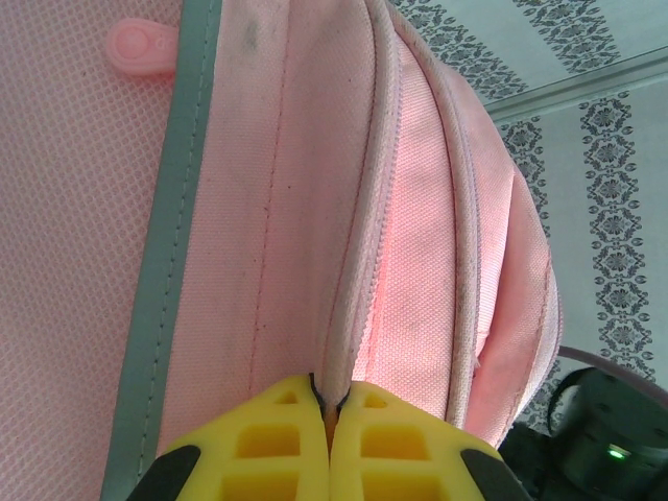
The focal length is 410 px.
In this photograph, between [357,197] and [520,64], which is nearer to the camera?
[357,197]

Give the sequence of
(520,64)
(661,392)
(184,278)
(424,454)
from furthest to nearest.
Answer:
(520,64)
(661,392)
(184,278)
(424,454)

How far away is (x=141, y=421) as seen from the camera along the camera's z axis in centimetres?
10.6

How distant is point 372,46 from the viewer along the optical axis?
103 mm

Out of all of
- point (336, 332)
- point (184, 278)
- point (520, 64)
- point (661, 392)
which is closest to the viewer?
point (336, 332)

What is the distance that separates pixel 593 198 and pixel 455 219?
698 millimetres

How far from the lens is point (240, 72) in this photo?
0.389ft

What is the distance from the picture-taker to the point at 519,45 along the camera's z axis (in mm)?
578

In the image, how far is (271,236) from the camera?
114 millimetres

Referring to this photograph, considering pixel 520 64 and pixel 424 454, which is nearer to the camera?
pixel 424 454

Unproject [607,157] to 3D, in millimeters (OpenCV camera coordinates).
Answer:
(463, -160, 669)

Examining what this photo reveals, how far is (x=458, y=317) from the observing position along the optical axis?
12.1cm

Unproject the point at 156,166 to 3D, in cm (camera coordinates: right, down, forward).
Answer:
(-4.9, -2.5, 11.7)

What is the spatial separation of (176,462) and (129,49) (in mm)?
110

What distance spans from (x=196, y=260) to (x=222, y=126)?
3.9 cm

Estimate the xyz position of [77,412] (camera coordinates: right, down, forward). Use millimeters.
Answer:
(-67, 43, 110)

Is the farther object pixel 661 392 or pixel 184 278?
pixel 661 392

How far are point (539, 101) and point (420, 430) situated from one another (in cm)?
80.4

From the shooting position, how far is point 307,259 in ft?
0.35

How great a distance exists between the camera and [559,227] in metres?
0.72

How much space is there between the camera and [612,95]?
2.180ft

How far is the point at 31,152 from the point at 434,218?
11.6cm

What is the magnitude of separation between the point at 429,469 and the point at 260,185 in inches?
3.26
